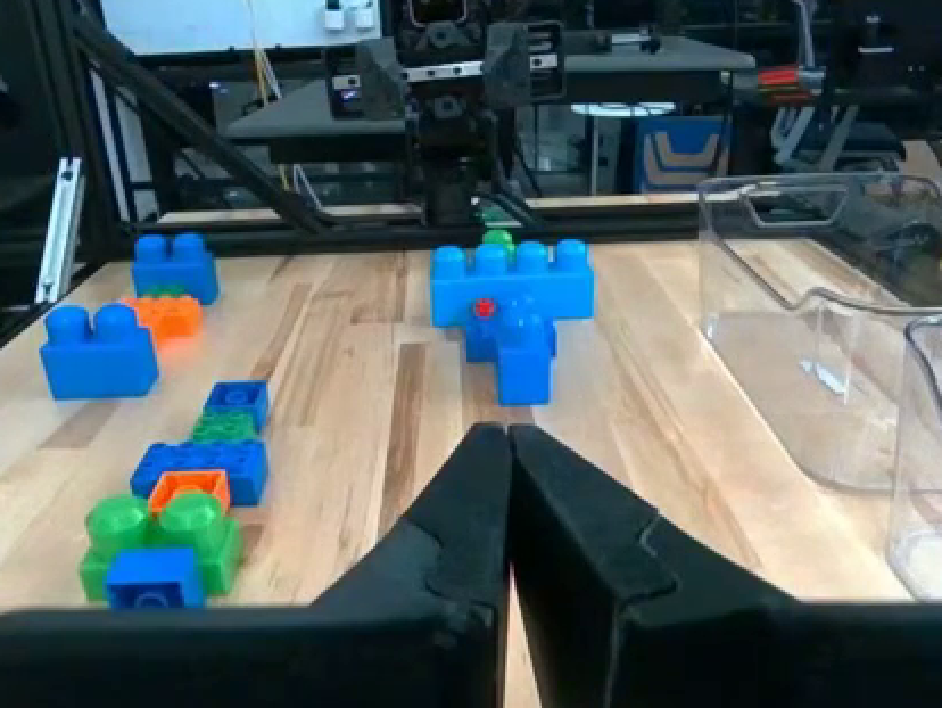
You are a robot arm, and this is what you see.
If the robot must leave behind whichever item appears nearer the bottom of the photo, which of the small blue block @ (98, 360) or the green block @ (119, 520) does it take?
=> The small blue block.
Which half of the photo should I crop off to remove the small blue block @ (98, 360), left or right?
=> Left.
A crop window starts centred on the image; to bring it closer to the small blue block @ (98, 360), should it slide right or left?
=> Left.
